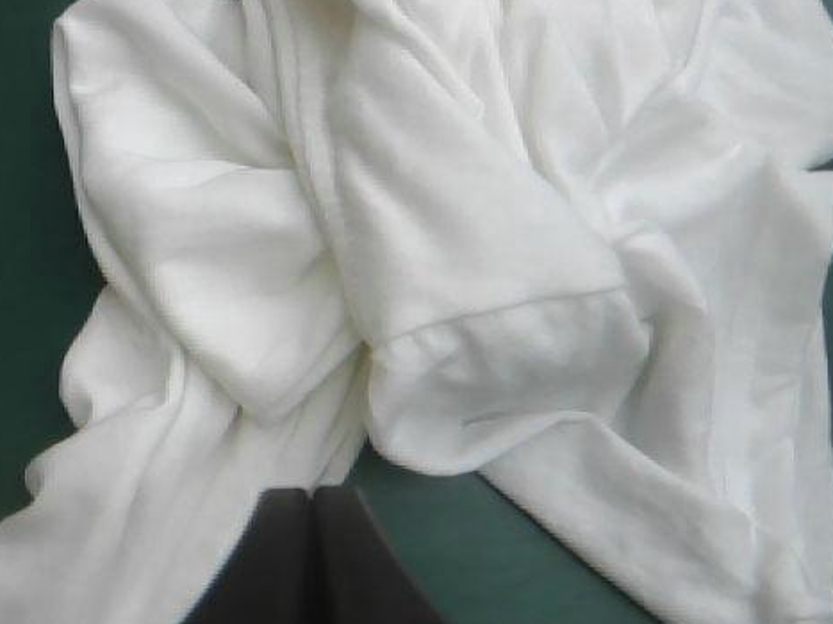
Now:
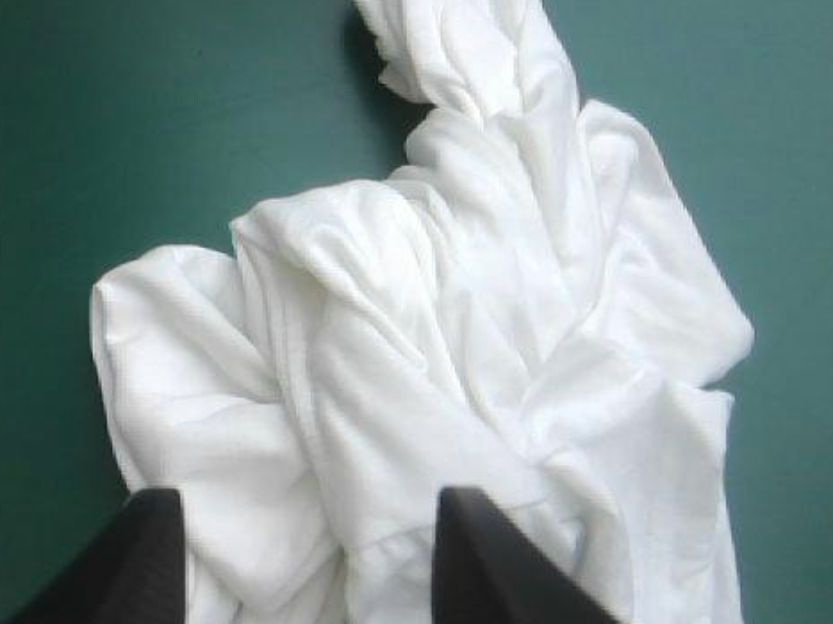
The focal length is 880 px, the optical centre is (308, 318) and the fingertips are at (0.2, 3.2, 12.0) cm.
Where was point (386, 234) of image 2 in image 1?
out of view
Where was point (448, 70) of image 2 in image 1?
out of view
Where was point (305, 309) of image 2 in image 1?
[325, 44]
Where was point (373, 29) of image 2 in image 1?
out of view
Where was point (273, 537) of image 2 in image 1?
[280, 331]
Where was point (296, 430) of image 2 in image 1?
[311, 199]
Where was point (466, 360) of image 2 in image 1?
[533, 108]
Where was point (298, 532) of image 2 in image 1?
[311, 325]
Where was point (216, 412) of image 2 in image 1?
[209, 179]
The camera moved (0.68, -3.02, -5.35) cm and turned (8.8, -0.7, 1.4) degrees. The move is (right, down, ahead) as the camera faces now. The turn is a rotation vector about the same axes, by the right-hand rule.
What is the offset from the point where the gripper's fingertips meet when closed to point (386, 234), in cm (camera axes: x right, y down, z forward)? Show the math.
In image 1: out of view, so can't triangulate
Depth: about 28.6 cm
Right of the camera = (x - centre x) * depth / focal length = (386 - 308) * 28.6 / 880 = 2.5 cm
Down from the camera = (y - centre y) * depth / focal length = (234 - 318) * 28.6 / 880 = -2.7 cm
Offset = (right, down, depth) - fingertips = (2.5, -2.7, 28.6) - (0.2, 3.2, 12.0) = (2.3, -5.9, 16.6) cm
Between the fingers? no
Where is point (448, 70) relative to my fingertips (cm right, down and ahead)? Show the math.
In image 1: out of view, so can't triangulate
Depth: about 32.9 cm
Right of the camera = (x - centre x) * depth / focal length = (448 - 308) * 32.9 / 880 = 5.2 cm
Down from the camera = (y - centre y) * depth / focal length = (70 - 318) * 32.9 / 880 = -9.3 cm
Offset = (right, down, depth) - fingertips = (5.2, -9.3, 32.9) - (0.2, 3.2, 12.0) = (5.0, -12.5, 20.9) cm
Between the fingers? no
